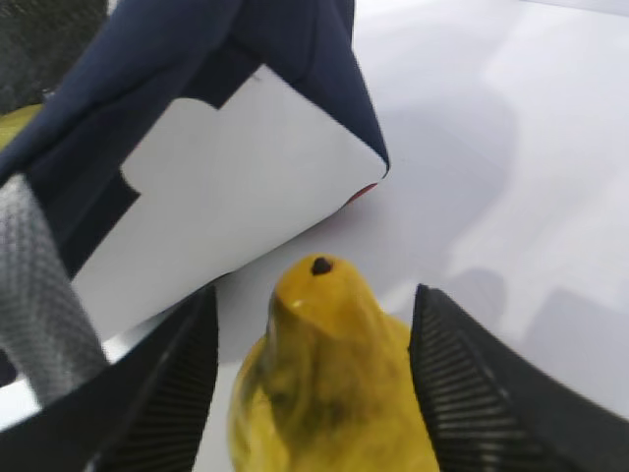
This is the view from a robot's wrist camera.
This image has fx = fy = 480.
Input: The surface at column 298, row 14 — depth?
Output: About 17.7 cm from the camera.
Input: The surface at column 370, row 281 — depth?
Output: About 23.8 cm from the camera.
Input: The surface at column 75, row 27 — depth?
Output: About 28.2 cm from the camera.
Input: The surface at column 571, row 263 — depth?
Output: About 21.3 cm from the camera.
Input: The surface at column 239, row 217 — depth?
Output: About 21.3 cm from the camera.
